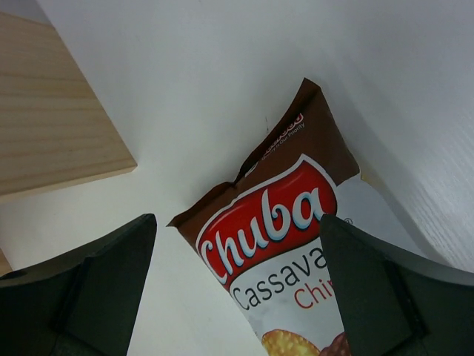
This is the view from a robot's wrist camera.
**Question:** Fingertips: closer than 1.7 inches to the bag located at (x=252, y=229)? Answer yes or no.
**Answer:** no

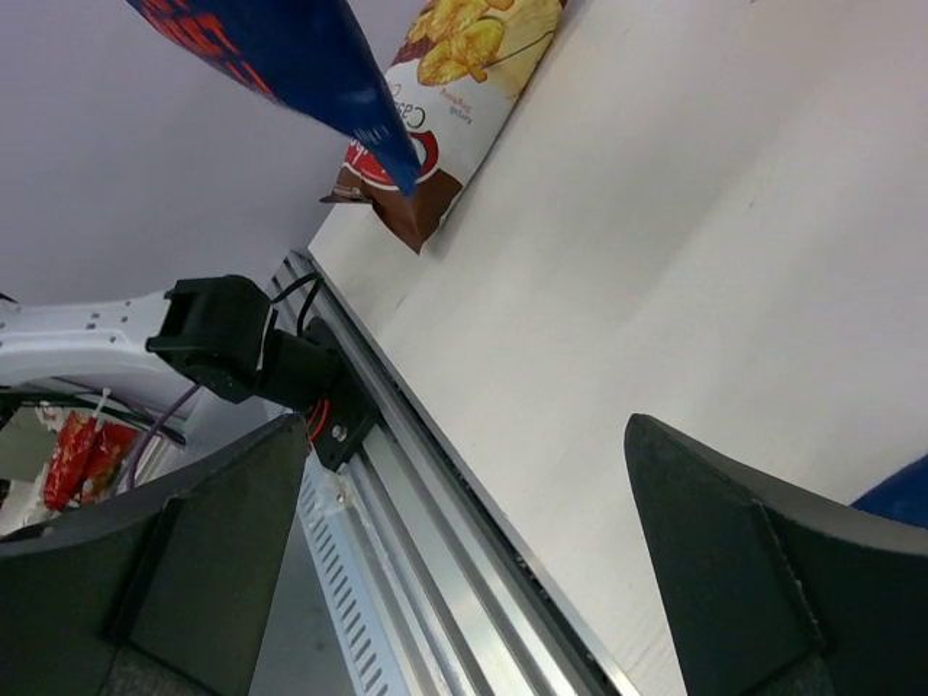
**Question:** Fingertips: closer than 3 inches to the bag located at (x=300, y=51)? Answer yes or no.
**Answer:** no

